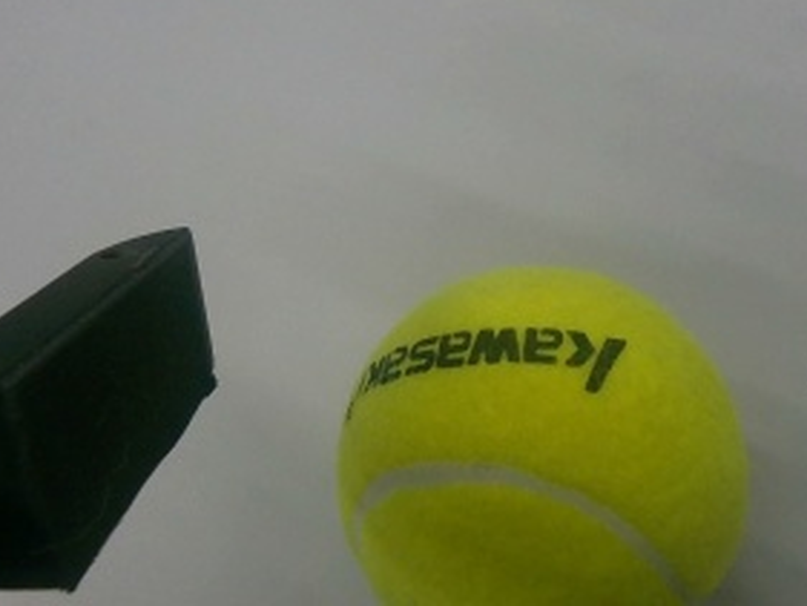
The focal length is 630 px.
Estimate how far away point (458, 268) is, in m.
0.163
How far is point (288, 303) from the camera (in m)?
0.168
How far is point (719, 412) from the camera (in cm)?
9.3
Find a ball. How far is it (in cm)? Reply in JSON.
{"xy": [544, 440], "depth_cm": 8.2}
